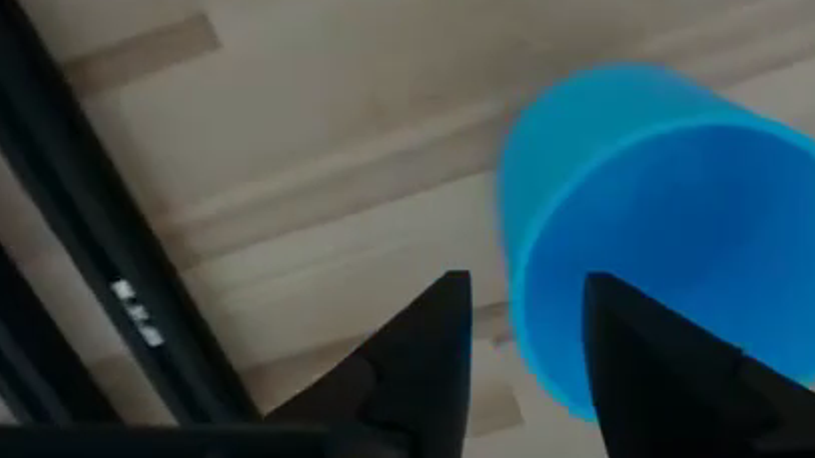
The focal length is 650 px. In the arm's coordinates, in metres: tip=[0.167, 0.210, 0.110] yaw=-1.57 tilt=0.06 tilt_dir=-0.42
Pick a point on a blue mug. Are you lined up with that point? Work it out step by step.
Blue mug: pixel (675, 193)
Where the gripper would land: (514, 214)
Gap right in the picture: about 0.064 m
Gap up in the picture: about -0.017 m, ignoring height (the point only appears above the landing spot because of the viewpoint)
Picture right, in the arm's axes = (cos(yaw), sin(yaw)) = (cos(-1.57), sin(-1.57)) = (0.001, -1.000)
Picture up, in the arm's axes = (-sin(yaw), cos(yaw)) = (1.000, 0.001)
Move = gap right * picture right + gap up * picture up = 0.064 * (0.001, -1.000) + (-0.017) * (1.000, 0.001) = (-0.017, -0.064) m
New position = tip + move = (0.167, 0.210) + (-0.017, -0.064) = (0.150, 0.146) m
Distance to move = sqrt((-0.017)^2 + (-0.064)^2) = 0.066 m
Lined up (within 0.02 m)? 0.066 >= 0.02, so no
